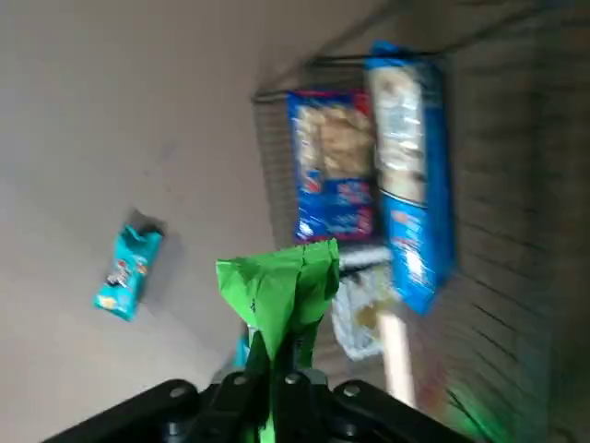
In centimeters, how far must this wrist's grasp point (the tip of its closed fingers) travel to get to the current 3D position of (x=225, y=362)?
44.6

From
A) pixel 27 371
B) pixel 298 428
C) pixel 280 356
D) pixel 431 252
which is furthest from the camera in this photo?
pixel 27 371

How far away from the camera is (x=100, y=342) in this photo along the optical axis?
52.8cm

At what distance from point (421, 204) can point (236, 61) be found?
0.308 meters

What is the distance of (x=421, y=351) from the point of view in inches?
15.24

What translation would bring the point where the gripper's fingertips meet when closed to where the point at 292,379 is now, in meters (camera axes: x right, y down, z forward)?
(0.007, -0.008, -0.049)

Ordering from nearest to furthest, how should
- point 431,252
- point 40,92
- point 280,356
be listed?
1. point 280,356
2. point 431,252
3. point 40,92

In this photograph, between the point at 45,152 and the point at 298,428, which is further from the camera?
the point at 45,152

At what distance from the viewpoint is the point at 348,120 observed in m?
0.452

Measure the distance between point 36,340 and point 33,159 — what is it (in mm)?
262

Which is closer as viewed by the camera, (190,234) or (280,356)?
(280,356)

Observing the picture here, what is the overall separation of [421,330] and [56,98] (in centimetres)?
52.3

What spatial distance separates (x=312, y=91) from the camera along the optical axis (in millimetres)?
440

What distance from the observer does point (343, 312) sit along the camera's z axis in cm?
48.8

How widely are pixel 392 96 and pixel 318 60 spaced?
0.734ft

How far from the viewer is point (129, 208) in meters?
0.490

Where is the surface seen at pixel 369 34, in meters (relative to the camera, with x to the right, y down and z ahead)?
(0.097, -0.250, 0.470)

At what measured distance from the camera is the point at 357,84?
482mm

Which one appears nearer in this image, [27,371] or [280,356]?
[280,356]

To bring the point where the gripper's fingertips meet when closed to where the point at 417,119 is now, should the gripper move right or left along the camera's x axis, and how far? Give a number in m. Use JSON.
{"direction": "right", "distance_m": 0.107}

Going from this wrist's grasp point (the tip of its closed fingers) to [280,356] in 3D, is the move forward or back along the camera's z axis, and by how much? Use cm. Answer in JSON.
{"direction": "back", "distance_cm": 3.1}

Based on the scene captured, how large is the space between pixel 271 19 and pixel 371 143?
20.3 cm

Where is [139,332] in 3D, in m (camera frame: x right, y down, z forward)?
(-0.234, 0.164, 0.531)

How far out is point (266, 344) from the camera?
0.427 ft

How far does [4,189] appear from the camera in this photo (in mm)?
467

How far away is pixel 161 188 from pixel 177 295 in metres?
0.159

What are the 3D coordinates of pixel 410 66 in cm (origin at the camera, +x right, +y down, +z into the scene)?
(9.1, -12.4, 28.2)
